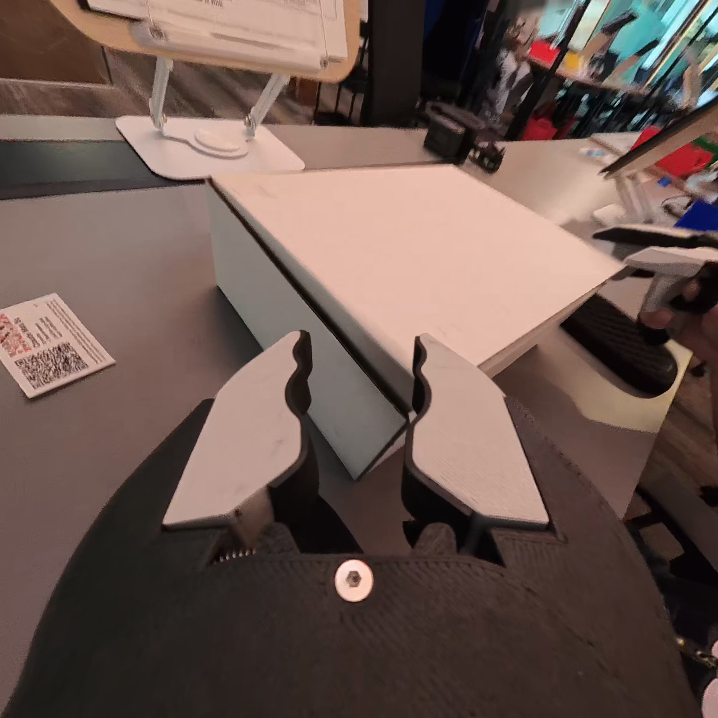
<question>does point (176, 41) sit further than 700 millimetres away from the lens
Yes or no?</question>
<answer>No</answer>
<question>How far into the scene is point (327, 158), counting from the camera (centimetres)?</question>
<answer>56.7 centimetres</answer>
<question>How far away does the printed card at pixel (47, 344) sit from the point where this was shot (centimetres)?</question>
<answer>24.1 centimetres</answer>
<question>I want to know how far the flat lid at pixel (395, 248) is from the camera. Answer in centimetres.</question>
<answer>22.4 centimetres</answer>
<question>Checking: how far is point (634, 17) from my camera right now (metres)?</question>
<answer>3.030 metres</answer>
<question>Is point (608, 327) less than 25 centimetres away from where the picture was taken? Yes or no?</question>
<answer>No</answer>
